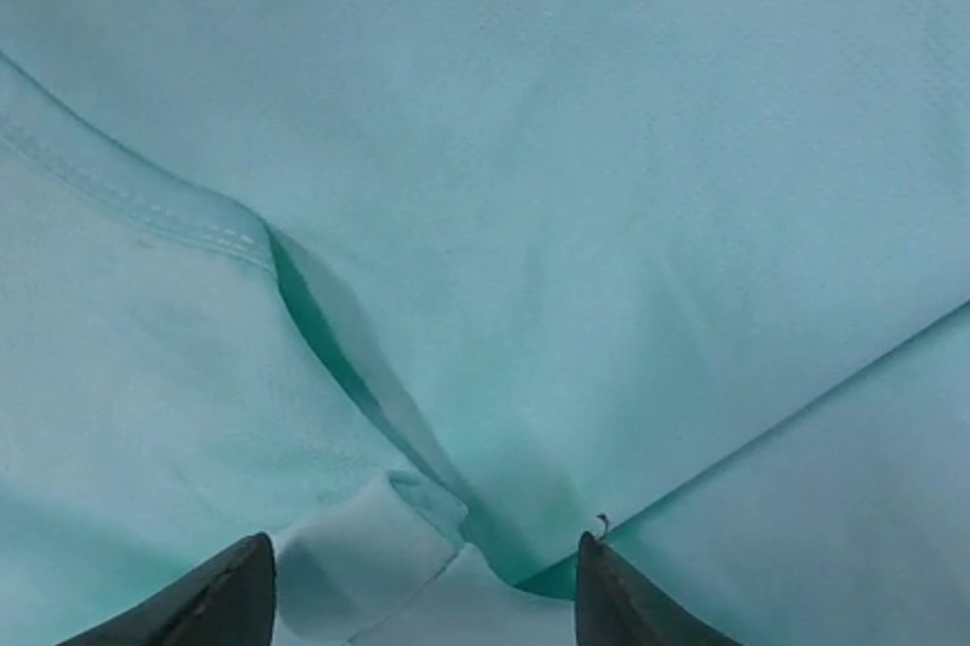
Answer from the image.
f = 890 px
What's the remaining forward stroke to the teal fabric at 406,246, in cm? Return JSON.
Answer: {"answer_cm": 6.8}
